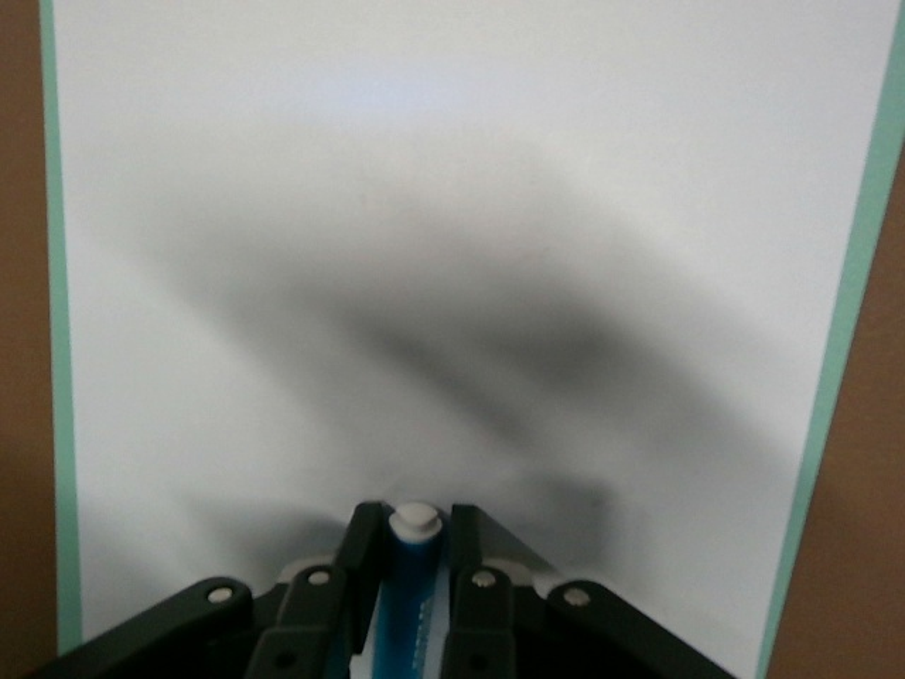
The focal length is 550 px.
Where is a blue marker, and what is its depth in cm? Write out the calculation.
Location: (416, 526)
Opposite edges: (382, 588), (433, 594)
Apparent size = sqrt((433 - 382)^2 + (594 - 588)^2) = 51 px
Real size: about 1.4 cm
Distance = focal length * real size / apparent size = 550 * 1.4 / 51 = 15.1 cm
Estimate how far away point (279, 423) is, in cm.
15.9
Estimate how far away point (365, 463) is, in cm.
15.8
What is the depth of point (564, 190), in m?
0.14
